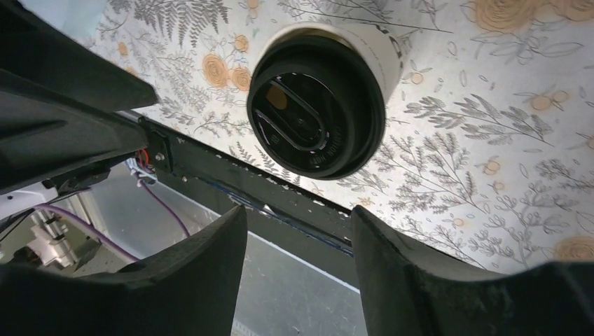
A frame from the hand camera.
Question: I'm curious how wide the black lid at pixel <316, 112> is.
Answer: To grasp the black lid at pixel <316, 112>, the gripper must open about 8.0 cm.

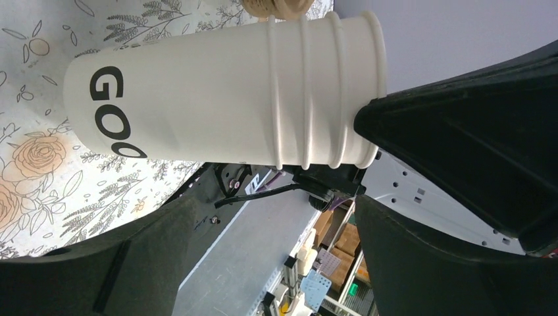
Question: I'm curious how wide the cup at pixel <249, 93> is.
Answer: To grasp the cup at pixel <249, 93>, the gripper must open about 6.9 cm.

